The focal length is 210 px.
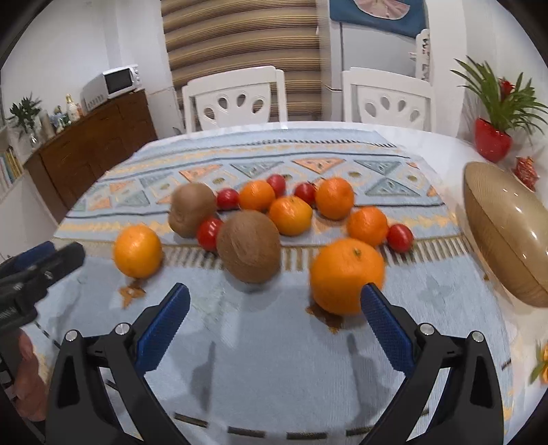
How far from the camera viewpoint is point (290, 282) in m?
0.180

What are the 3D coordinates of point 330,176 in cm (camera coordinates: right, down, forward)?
(8.0, -7.1, 28.7)

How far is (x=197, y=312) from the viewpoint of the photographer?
0.164 meters

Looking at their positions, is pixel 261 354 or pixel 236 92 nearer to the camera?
pixel 261 354

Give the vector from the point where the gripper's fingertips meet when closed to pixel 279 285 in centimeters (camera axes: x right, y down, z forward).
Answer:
(0.4, 1.5, 4.9)

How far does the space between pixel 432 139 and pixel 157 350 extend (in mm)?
704

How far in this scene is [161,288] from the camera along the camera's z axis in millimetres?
182

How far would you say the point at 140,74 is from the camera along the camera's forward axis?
48.43 inches

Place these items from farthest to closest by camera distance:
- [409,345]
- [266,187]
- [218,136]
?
[218,136]
[266,187]
[409,345]

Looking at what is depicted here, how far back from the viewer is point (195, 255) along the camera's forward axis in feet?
0.688

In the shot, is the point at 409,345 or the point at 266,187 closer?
the point at 409,345

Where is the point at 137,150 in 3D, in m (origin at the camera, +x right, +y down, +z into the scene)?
(-1.101, -0.611, 1.367)

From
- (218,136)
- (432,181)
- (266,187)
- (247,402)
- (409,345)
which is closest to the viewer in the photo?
(409,345)

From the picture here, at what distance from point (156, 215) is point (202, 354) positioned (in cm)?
20.6

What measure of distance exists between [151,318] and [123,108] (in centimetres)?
176.5

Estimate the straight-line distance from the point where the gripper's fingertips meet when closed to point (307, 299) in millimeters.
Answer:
52

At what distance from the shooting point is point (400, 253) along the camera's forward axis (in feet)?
0.607

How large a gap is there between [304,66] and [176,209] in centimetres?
170.6

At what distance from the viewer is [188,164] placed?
361 millimetres

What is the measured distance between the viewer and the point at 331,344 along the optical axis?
0.135 metres

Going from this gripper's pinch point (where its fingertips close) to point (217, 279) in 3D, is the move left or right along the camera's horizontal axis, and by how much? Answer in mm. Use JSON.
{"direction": "left", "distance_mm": 54}

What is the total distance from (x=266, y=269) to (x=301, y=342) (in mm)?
64

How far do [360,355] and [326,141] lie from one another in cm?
37.8

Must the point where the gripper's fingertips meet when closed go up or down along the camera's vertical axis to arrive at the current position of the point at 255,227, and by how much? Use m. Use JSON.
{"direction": "up", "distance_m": 0.036}

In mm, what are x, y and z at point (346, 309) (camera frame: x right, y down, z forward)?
(50, 57, 130)

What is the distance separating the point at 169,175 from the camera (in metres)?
0.344

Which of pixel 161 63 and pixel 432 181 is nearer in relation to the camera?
pixel 432 181
